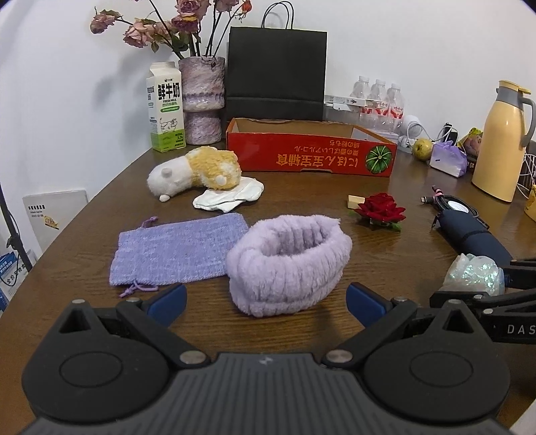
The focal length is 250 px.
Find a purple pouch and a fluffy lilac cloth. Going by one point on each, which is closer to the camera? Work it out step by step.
Purple pouch: pixel (449, 159), depth ~ 53.2 cm
Fluffy lilac cloth: pixel (289, 262), depth ~ 14.8 cm
Depths: 14.8 < 53.2
Answer: fluffy lilac cloth
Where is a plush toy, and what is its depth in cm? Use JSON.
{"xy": [211, 168], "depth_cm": 31.7}
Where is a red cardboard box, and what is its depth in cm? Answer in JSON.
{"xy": [263, 145], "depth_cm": 41.2}
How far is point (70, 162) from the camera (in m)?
0.693
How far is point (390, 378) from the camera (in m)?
0.047
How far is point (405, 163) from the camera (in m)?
0.578
